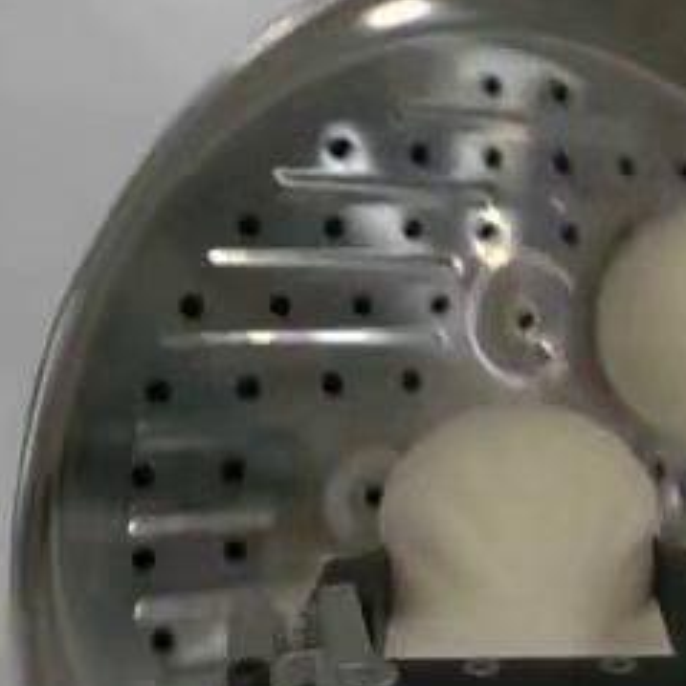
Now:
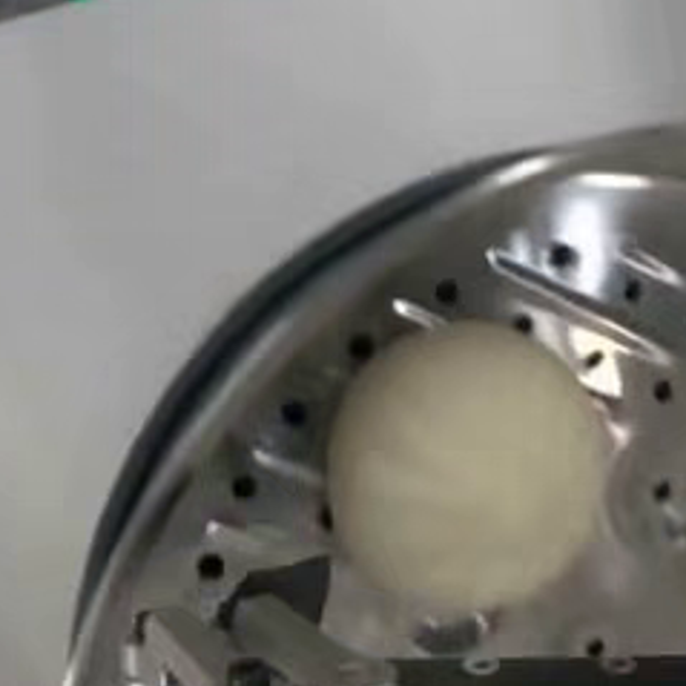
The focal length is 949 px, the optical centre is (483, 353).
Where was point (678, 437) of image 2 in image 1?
[520, 265]
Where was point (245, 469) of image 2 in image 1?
[136, 461]
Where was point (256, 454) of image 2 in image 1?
[140, 445]
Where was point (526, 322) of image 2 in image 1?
[335, 224]
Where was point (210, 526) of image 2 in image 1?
[126, 523]
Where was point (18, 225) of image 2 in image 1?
out of view
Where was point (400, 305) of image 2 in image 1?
[214, 255]
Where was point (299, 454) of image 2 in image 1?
[179, 427]
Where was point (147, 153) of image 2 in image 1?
out of view
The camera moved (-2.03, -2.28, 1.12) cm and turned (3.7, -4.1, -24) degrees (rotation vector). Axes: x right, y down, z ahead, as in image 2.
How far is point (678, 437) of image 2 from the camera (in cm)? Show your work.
Same point in image 1: (520, 265)
Lens distortion: small
With the camera's turn undone = (520, 265) rotated by (-3.7, 4.1, 24) degrees = (606, 361)
Parallax in y = 361 - 437 = -76 px
Pixels from centre = 361 - 353 = 8 px
Depth = (focal length * move down - pixels from centre * move ahead) / parallax = (949 * (-2.28) - 8 * 1.12) / (-76) = (-2163.72 - 8.96) / (-76) = -2172.68 / (-76) = 28.6 cm
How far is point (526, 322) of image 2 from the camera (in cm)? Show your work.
Same point in image 1: (335, 224)
Lens distortion: small
With the camera's turn undone = (335, 224) rotated by (-3.7, 4.1, 24) degrees = (454, 251)
Parallax in x = 454 - 526 = -72 px
Pixels from centre = 454 - 483 = -29 px
Depth = (focal length * move right - pixels from centre * move ahead) / parallax = (949 * (-2.03) - (-29) * 1.12) / (-72) = (-1926.47 - (-32.48)) / (-72) = -1893.99 / (-72) = 26.3 cm
